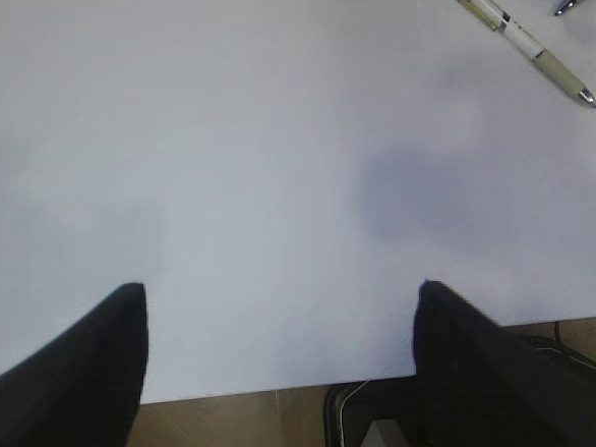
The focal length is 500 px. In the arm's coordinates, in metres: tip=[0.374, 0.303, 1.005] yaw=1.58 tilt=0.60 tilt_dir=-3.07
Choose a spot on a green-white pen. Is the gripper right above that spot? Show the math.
Green-white pen: pixel (520, 35)
Where the gripper would land: (290, 307)
Offset right in the picture ≈ 0.170 m
Offset up in the picture ≈ 0.196 m
Picture right, in the arm's axes = (cos(yaw), sin(yaw)) = (cos(1.58), sin(1.58)) = (-0.009, 1.000)
Picture up, in the arm's axes = (-sin(yaw), cos(yaw)) = (-1.000, -0.009)
Move = offset right * picture right + offset up * picture up = 0.170 * (-0.009, 1.000) + 0.196 * (-1.000, -0.009) = (-0.198, 0.168) m
New position = tip + move = (0.374, 0.303) + (-0.198, 0.168) = (0.176, 0.471) m
Distance to move = sqrt((-0.198)^2 + 0.168^2) = 0.260 m
Lined up (within 0.02 m)? 0.260 >= 0.02, so no
